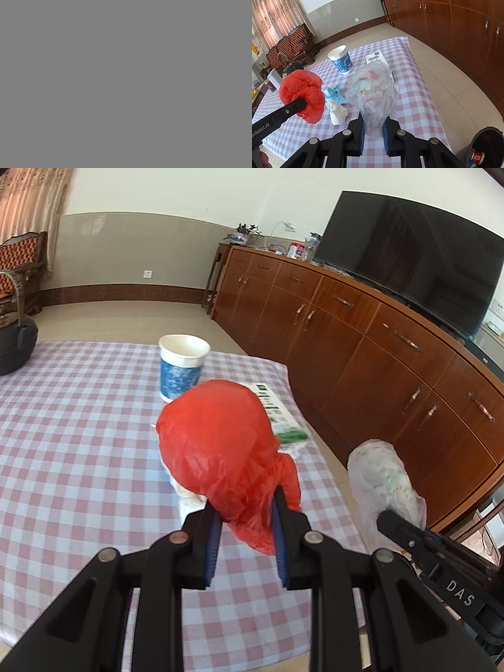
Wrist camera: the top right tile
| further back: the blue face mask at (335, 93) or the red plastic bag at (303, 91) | blue face mask |
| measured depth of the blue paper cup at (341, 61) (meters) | 0.334 |
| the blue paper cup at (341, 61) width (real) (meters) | 0.057 |
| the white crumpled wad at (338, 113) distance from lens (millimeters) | 224 |
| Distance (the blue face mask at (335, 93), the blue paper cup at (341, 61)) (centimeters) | 11.1 |
